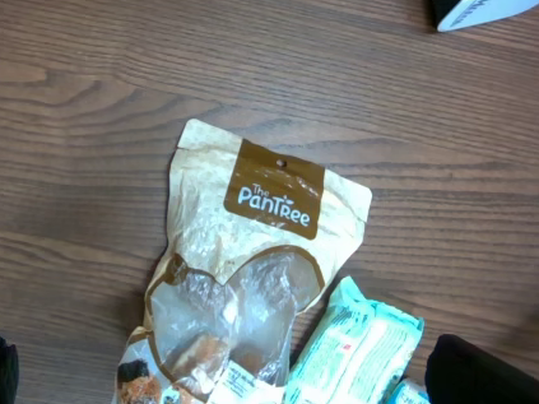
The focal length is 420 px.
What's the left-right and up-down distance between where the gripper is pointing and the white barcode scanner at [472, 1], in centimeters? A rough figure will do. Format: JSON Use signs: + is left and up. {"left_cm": -19, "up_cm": 8}
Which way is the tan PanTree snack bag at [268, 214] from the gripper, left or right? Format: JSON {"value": "right"}
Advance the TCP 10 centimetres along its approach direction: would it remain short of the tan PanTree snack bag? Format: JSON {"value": true}
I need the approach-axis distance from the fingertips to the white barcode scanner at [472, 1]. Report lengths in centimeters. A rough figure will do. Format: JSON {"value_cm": 25}
